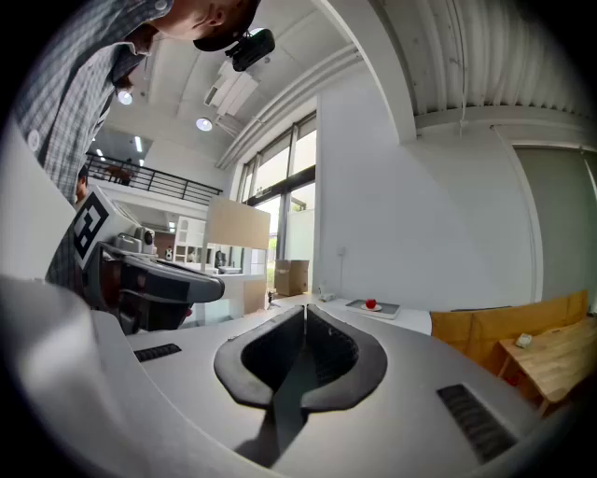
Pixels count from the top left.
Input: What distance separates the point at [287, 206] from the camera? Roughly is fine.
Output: around 2.8 m
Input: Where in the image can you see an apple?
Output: [370, 303]
